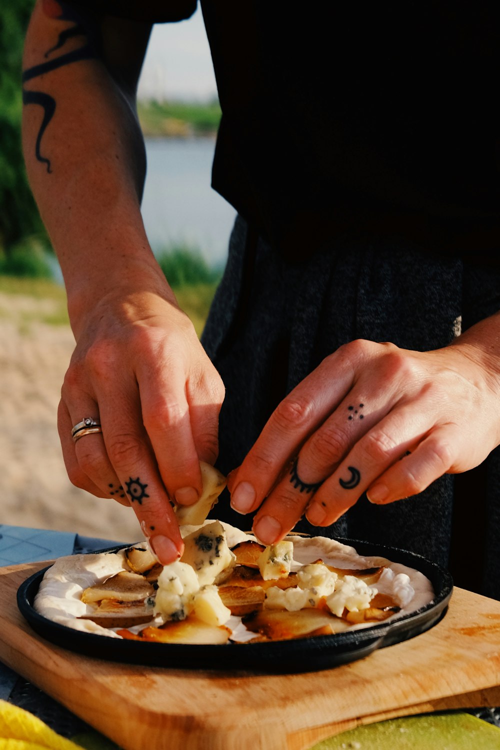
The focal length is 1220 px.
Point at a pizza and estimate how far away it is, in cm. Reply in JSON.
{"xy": [229, 589], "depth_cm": 71.5}
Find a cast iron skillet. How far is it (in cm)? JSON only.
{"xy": [257, 652], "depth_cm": 60.6}
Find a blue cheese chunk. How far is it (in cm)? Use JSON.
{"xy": [208, 553], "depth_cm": 71.8}
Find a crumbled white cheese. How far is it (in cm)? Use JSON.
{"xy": [175, 591], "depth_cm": 66.0}
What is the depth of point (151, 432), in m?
0.671
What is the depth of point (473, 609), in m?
0.694
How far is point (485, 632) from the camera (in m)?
0.664
